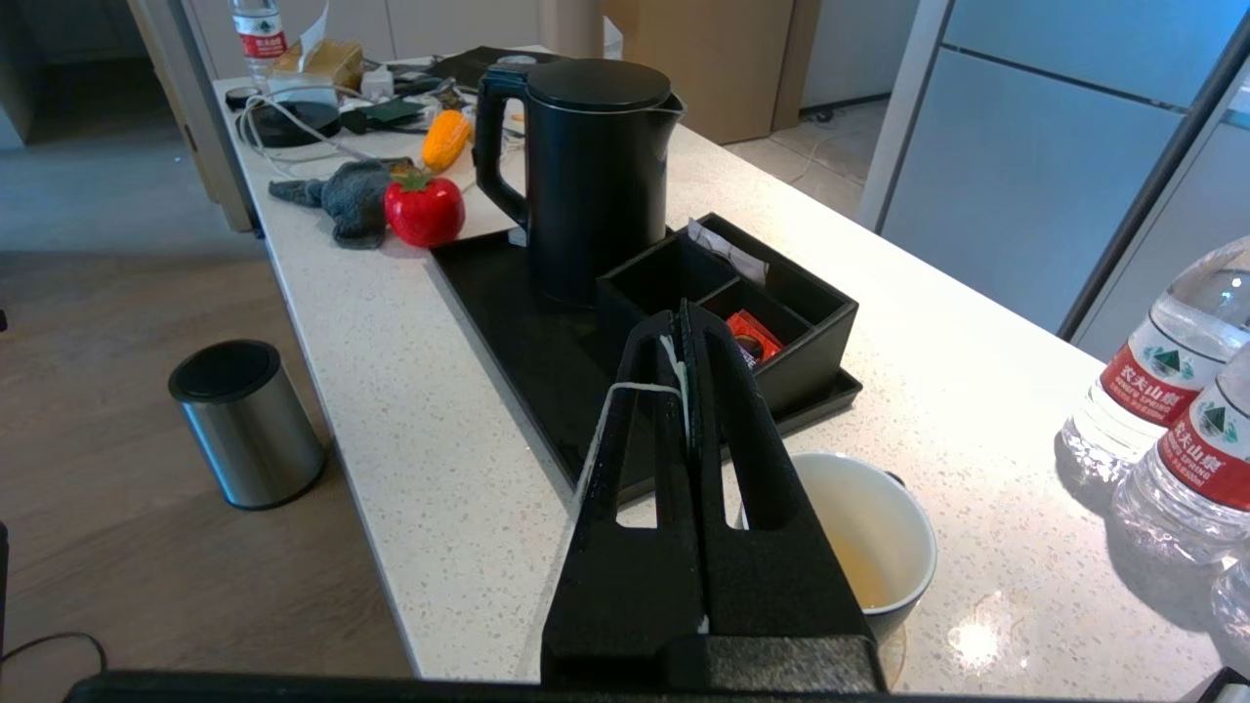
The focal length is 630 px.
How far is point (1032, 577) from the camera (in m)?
0.383
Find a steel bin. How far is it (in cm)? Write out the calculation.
Position in the image: (246, 421)
Edge pixels: (211, 346), (288, 501)
Size in the image = √((288 - 211)² + (501 - 346)²) = 173 px
Real size ≈ 39.2 cm
Distance = focal length × real size / size in the image = 630 × 39.2 / 173 = 142.8 cm
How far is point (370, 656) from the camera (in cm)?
119.2
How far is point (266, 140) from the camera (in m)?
0.857
